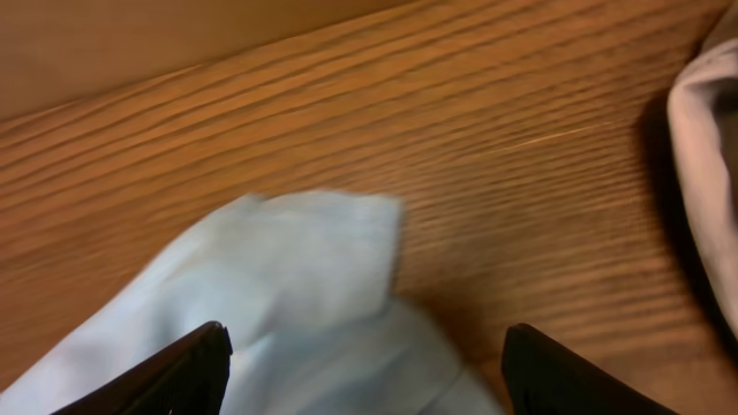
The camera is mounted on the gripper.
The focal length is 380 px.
**What is the distance that the fingertips are from the pale blue cloth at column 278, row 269? Tell me briefly.**
Close to 67 millimeters.

